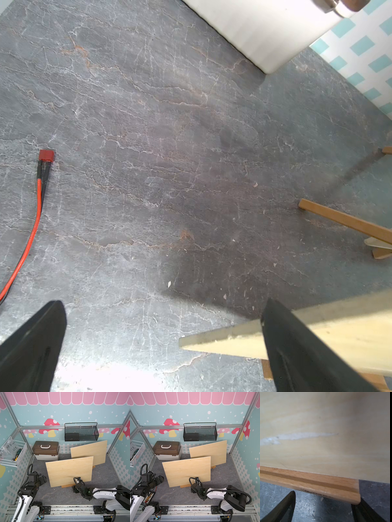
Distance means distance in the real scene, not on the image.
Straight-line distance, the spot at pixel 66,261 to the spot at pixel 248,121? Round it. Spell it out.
twelve inches

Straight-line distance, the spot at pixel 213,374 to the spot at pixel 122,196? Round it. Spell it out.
nine inches

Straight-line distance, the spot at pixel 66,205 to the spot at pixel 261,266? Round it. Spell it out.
ten inches

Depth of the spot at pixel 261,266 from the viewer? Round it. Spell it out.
thirteen inches

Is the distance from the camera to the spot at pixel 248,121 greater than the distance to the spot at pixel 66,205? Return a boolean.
true

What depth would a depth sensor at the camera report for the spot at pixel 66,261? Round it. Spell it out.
eight inches

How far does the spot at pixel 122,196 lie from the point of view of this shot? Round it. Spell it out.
ten inches

